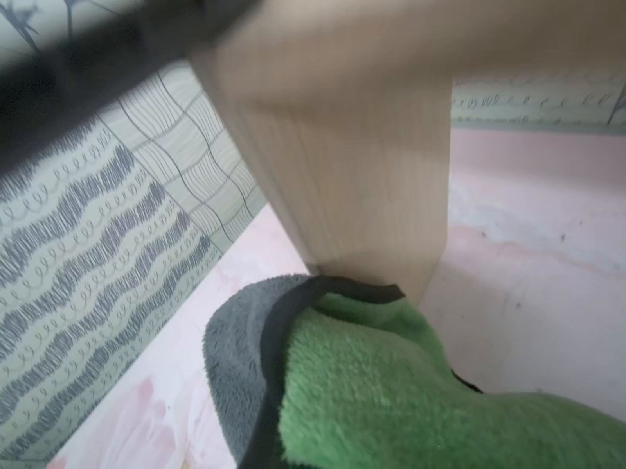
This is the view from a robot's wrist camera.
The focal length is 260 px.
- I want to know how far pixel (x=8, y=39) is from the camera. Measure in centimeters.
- 21.3 cm
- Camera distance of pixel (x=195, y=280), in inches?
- 17.4 in
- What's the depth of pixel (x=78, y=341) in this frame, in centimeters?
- 32.8 cm
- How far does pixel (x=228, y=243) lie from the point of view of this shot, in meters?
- 0.470 m
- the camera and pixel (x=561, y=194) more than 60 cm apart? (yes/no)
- no
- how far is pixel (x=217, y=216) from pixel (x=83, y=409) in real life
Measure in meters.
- 0.326 m
